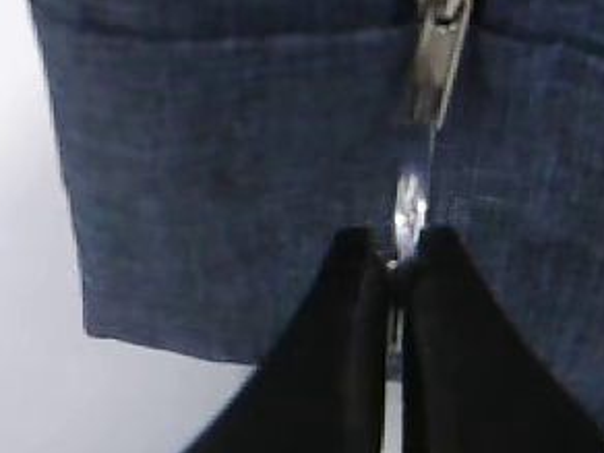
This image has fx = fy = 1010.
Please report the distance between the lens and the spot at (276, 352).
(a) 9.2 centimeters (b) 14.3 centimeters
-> (a)
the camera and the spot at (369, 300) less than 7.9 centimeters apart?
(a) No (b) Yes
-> (a)
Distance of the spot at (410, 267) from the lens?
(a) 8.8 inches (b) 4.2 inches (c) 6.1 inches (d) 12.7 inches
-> (b)
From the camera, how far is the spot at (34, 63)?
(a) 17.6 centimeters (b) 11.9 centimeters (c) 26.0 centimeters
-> (c)
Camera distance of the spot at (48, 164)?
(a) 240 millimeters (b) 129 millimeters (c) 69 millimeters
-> (a)
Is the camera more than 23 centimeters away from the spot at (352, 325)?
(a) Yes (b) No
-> (b)
